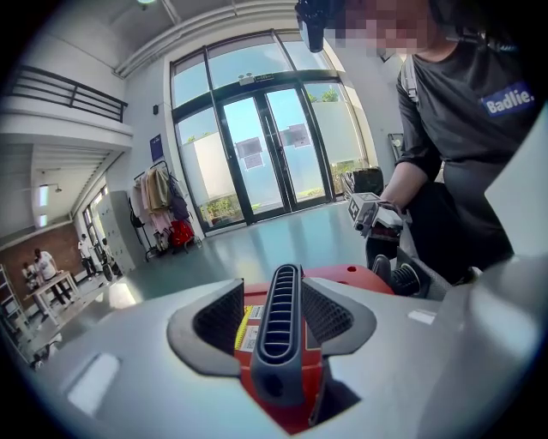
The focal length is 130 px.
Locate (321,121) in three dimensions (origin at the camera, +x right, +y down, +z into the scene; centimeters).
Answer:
(87.4, -181.1, 195.6)

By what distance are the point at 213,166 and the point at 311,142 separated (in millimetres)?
1852

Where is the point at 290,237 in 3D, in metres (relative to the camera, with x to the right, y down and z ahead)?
(0.186, 0.212, 1.465)

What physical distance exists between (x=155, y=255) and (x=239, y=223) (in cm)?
179.8

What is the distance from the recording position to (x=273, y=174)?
7.250ft

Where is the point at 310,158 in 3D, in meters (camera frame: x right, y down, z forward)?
(0.650, -1.106, 2.150)

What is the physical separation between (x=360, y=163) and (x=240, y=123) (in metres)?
2.42

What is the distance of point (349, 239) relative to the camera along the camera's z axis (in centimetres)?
111.0

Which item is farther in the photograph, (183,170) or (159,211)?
(183,170)

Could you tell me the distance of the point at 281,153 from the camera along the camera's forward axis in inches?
83.20

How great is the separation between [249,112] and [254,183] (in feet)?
4.36

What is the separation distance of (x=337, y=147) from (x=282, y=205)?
4.985 feet

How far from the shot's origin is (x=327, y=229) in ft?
4.69

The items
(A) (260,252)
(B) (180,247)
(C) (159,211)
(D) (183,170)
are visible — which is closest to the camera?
(A) (260,252)

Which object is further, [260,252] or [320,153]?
[320,153]

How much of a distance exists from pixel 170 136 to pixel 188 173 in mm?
794

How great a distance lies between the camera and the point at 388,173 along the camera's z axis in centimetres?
193.0

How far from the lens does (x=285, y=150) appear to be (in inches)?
82.82

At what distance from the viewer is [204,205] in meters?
2.32

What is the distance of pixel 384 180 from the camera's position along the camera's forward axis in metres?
1.97

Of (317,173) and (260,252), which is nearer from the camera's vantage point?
(260,252)

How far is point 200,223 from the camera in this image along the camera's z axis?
232.6 centimetres

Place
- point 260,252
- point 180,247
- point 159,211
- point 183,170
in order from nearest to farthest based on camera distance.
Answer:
point 260,252
point 159,211
point 180,247
point 183,170
